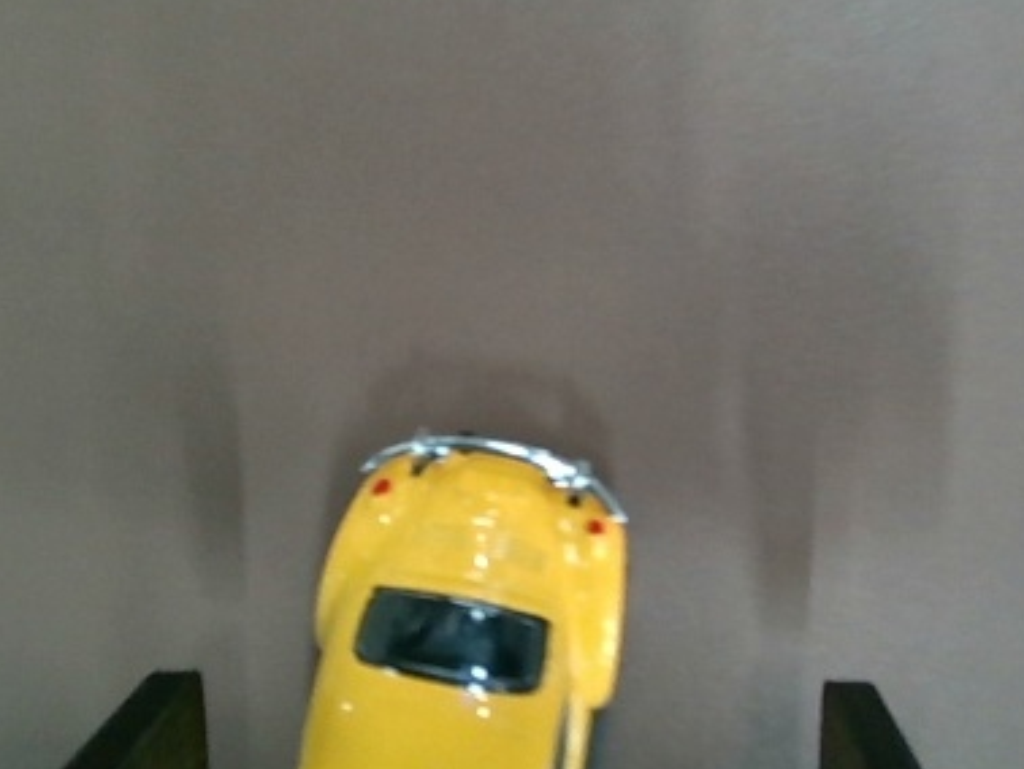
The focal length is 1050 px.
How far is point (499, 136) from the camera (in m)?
0.156
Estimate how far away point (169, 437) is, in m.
0.163
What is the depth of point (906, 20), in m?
0.152
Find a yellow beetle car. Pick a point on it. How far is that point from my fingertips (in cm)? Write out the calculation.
Where the fingertips would meet: pixel (522, 702), depth ≈ 16.4 cm
Yellow beetle car: pixel (472, 580), depth ≈ 14.0 cm
Ahead = object depth − fingertip depth = 14.0 − 16.4 = -2.4 cm
Right of the fingertips ≈ -0.5 cm
Down from the fingertips ≈ -2.5 cm
Straight-line distance = √(ahead² + right² + down²) = √((-2.4)² + (-0.5)² + (-2.5)²) = 3.5 cm
